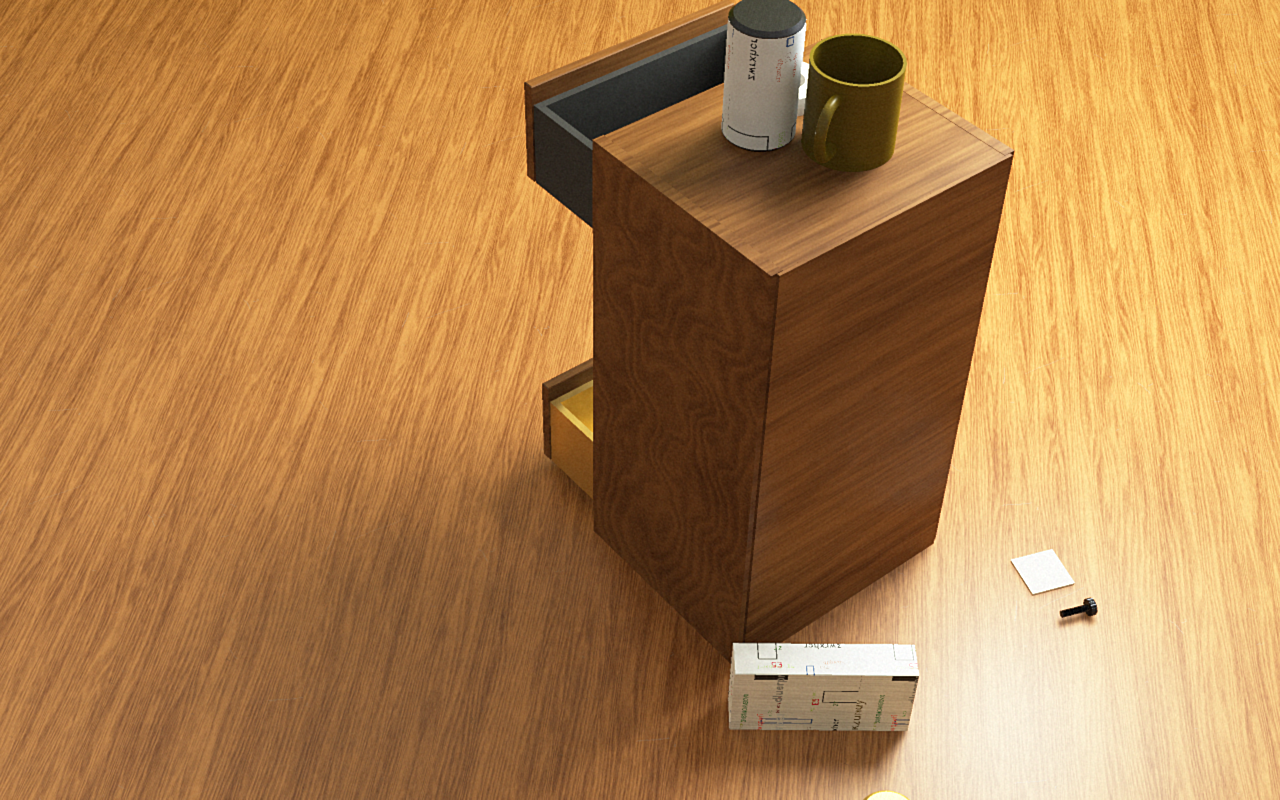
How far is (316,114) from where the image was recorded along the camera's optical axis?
244.3 centimetres

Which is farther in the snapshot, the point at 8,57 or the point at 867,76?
the point at 8,57

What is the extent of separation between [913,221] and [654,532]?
46.2 centimetres

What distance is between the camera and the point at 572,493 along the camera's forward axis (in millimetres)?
1917

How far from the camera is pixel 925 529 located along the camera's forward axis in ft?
6.033

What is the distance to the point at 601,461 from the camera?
1788 mm

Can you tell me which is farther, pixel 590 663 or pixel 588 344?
pixel 588 344

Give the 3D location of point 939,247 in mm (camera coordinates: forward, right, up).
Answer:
(1526, 266, 135)

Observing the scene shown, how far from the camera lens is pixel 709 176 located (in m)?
1.487

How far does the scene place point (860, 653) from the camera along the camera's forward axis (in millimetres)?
1649

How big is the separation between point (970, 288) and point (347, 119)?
1.140 m

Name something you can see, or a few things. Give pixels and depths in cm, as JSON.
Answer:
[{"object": "bolt", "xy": [1086, 607], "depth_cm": 179.5}, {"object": "box", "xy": [822, 687], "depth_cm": 164.3}]

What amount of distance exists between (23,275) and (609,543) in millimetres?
869

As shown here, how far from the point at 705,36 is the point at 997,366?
0.611 metres

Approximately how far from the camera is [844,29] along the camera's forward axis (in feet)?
8.635

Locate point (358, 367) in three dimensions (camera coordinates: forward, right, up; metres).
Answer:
(2.061, -0.338, 0.039)

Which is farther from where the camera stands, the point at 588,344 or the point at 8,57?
the point at 8,57

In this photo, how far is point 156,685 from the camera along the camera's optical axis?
1717mm
